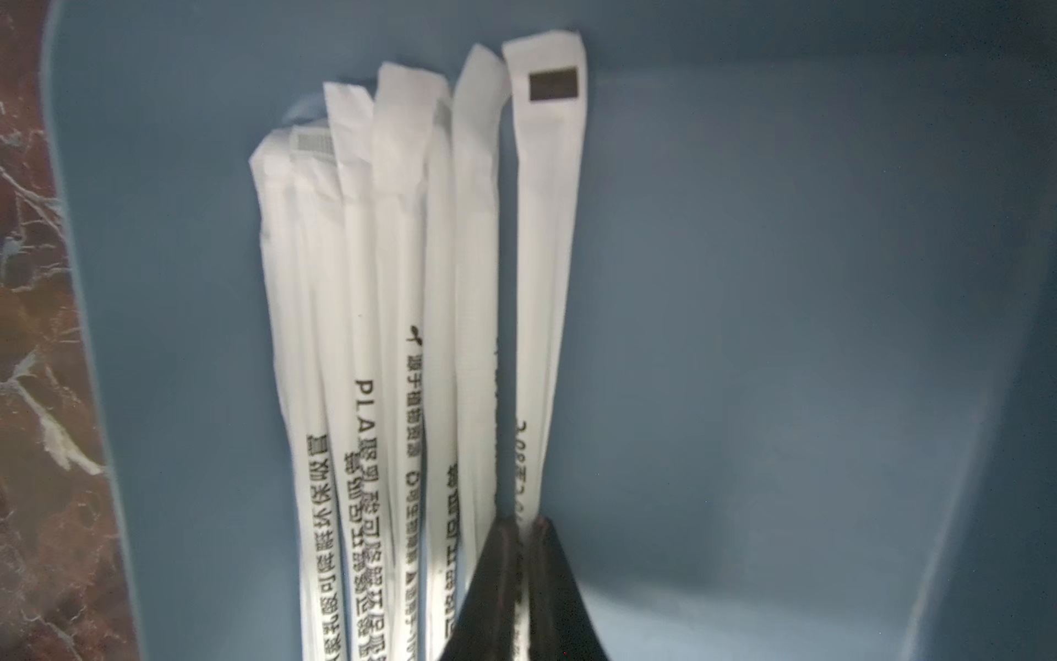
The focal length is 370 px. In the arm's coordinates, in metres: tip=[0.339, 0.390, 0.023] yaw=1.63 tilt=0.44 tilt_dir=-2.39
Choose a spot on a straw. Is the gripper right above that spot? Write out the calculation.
Straw: at (543, 258)
Where the gripper would land: (532, 511)
Error right in the picture ~ 0.006 m
Error up in the picture ~ 0.066 m
Picture right, in the arm's axes = (cos(yaw), sin(yaw)) = (cos(1.63), sin(1.63)) = (-0.059, 0.998)
Picture up, in the arm's axes = (-sin(yaw), cos(yaw)) = (-0.998, -0.059)
Move = error right * picture right + error up * picture up = 0.006 * (-0.059, 0.998) + 0.066 * (-0.998, -0.059) = (-0.066, 0.002) m
Goal = tip + move = (0.339, 0.390) + (-0.066, 0.002) = (0.273, 0.392) m
Distance to move = sqrt((-0.066)**2 + 0.002**2) = 0.066 m
Lined up (within 0.02 m)? 0.066 >= 0.02, so no
